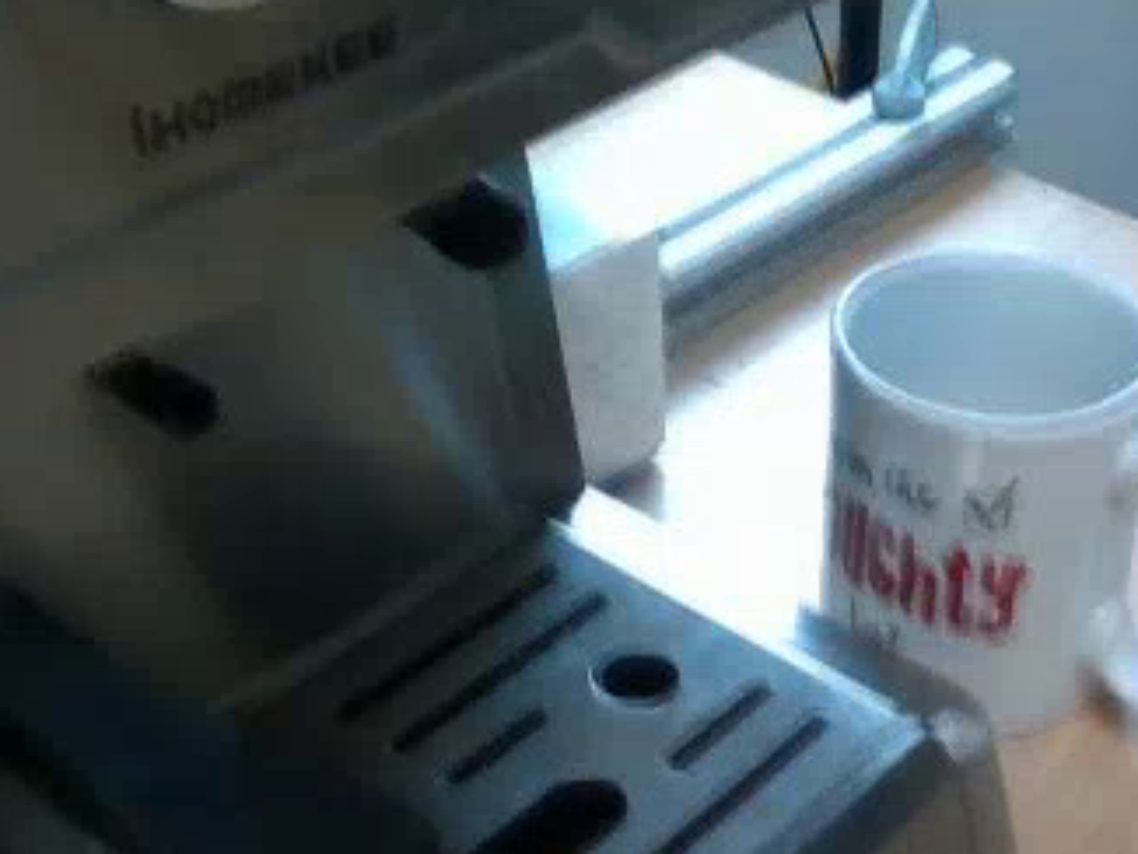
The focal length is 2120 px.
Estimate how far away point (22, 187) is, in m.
0.226
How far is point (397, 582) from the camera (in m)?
0.476
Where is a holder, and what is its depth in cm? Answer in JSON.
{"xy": [159, 841], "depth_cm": 22.4}
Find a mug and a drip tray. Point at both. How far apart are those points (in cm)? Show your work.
Mug: at (985, 484), depth ≈ 48.6 cm
Drip tray: at (719, 736), depth ≈ 44.7 cm
Offset in the image plane ≈ 8.0 cm
Depth offset = 48.6 − 44.7 = 3.9 cm
Straight-line distance = √(offset in the image plane² + depth offset²) = √(8.0² + 3.9²) = 8.9 cm
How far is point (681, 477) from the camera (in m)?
0.616
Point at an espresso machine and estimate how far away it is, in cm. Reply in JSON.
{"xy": [229, 68], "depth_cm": 24.1}
